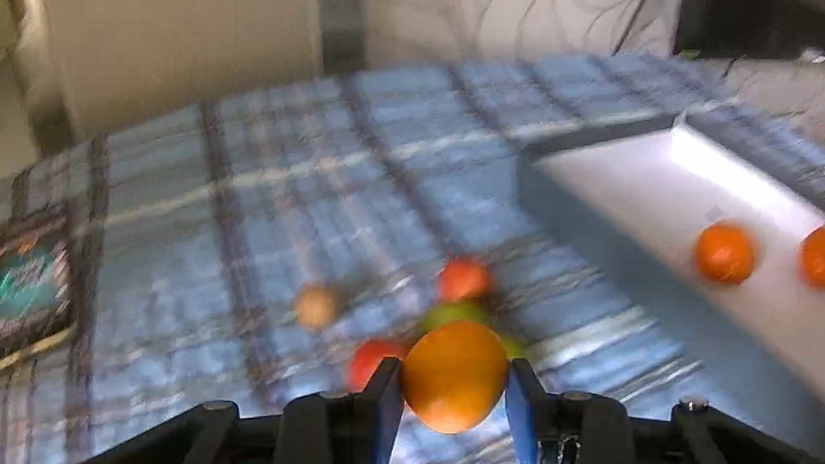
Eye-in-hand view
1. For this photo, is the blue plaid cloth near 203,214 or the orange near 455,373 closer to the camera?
the orange
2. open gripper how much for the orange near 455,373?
3.1 cm
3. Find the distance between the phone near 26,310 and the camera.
25.5 cm
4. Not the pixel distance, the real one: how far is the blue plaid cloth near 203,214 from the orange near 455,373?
28.2 cm
